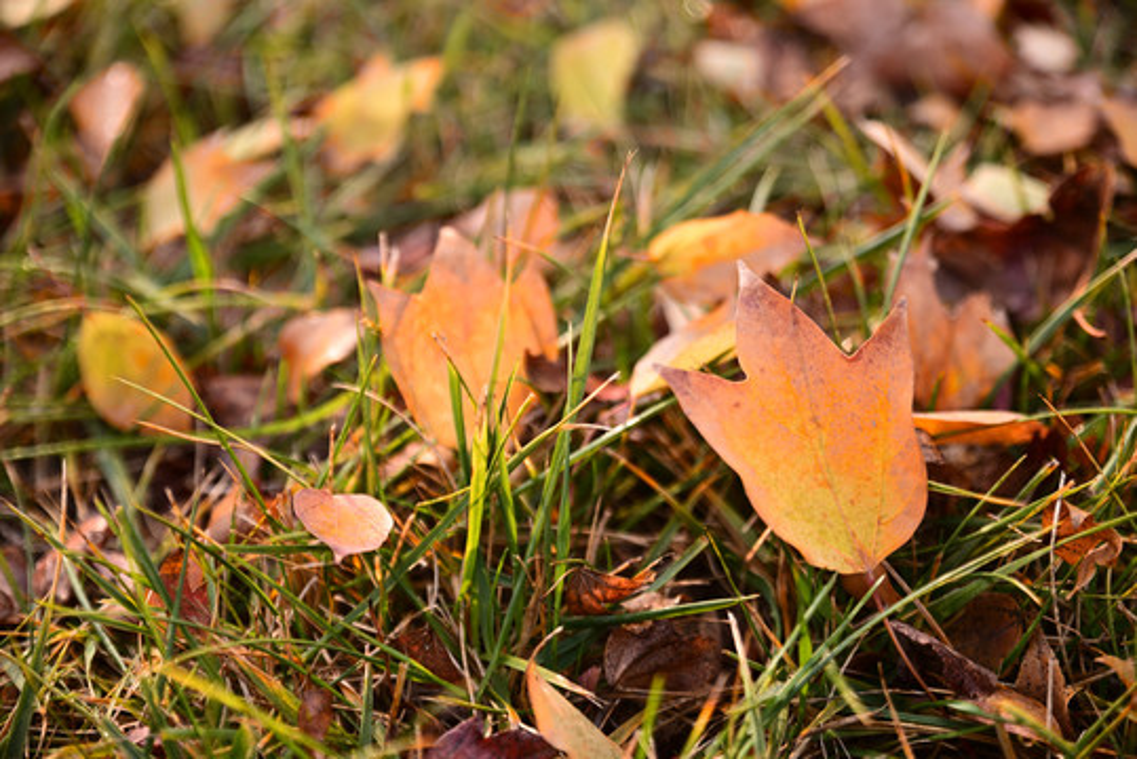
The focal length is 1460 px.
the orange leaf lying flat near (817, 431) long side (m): 0.068
